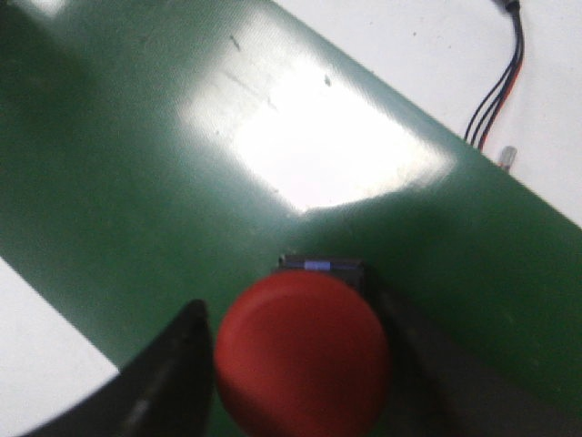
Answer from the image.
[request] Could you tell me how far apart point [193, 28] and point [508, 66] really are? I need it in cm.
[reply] 15.8
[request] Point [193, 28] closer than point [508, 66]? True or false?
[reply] true
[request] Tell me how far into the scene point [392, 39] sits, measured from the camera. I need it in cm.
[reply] 23.8
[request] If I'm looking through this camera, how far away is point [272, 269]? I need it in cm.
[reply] 17.2
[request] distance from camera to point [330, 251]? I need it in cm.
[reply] 16.9
